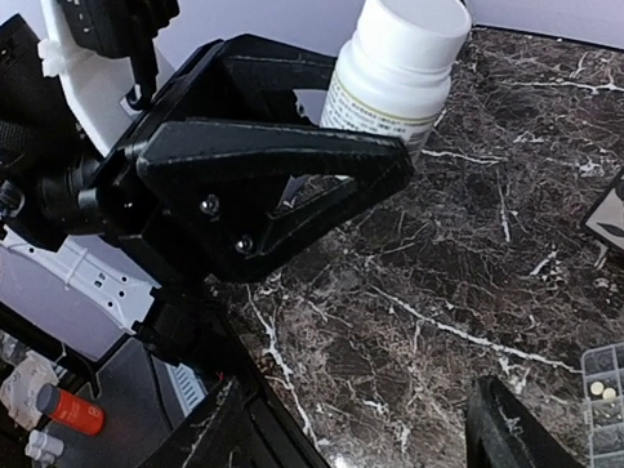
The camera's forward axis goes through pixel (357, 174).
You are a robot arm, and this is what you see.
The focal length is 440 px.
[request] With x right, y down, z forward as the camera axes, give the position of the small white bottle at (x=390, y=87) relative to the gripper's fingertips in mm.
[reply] [8, -75, 19]
